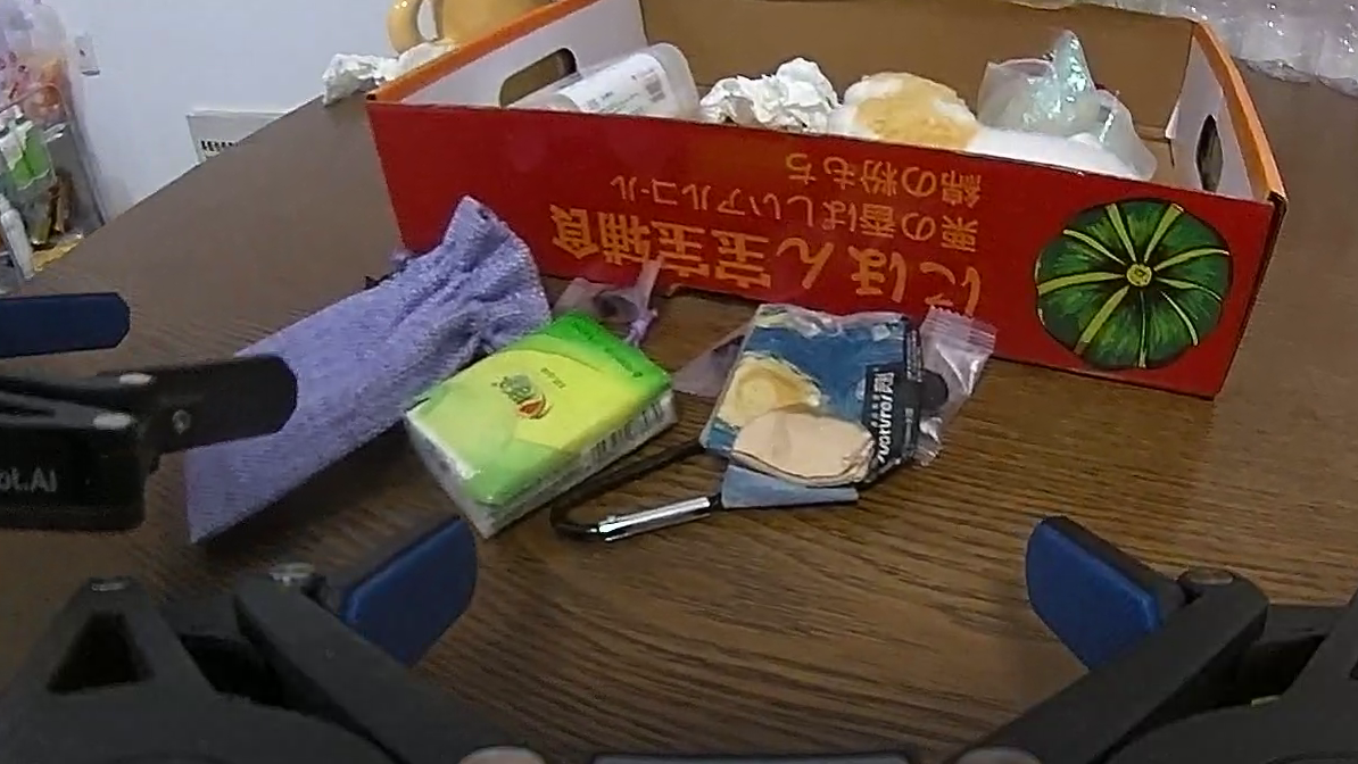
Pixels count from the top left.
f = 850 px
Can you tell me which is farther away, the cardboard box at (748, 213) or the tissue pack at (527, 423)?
The cardboard box
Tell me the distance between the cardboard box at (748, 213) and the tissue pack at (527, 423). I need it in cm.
9.9 cm
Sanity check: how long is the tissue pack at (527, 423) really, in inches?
2.7 in
